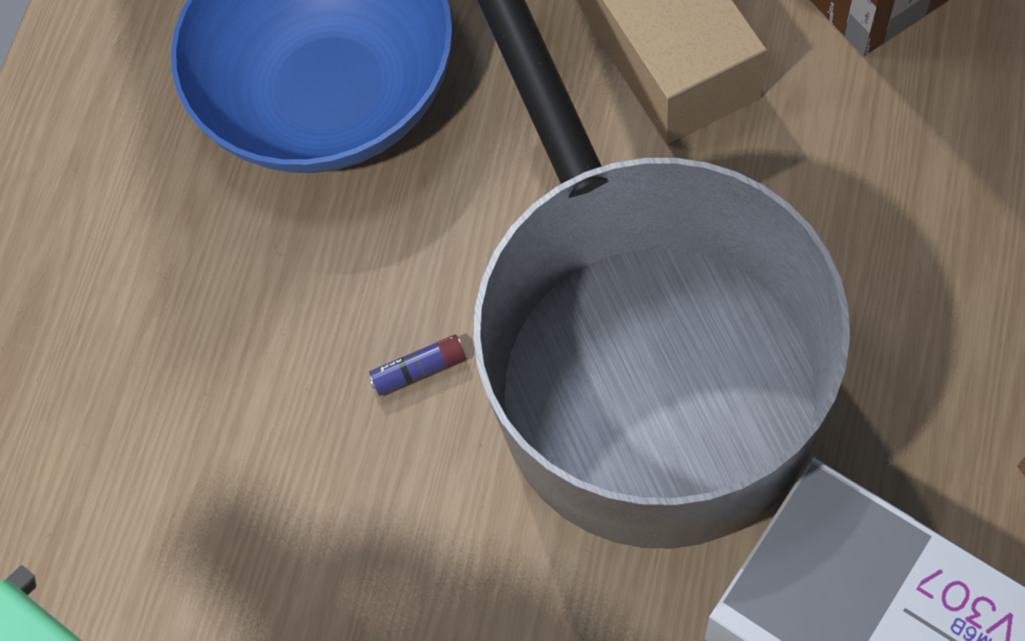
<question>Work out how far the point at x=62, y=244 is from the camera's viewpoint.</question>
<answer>78.4 cm</answer>
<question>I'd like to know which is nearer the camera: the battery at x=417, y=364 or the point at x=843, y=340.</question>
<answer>The point at x=843, y=340</answer>
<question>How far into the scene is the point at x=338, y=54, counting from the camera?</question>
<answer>81.1 cm</answer>
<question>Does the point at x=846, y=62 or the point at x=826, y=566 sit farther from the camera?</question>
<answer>The point at x=846, y=62</answer>
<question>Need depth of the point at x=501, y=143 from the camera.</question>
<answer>78.3 cm</answer>
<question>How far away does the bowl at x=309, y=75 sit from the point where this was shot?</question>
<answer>80.7 cm</answer>
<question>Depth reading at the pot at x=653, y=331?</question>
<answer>72.8 cm</answer>
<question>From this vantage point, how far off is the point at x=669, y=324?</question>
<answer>72.8 cm</answer>
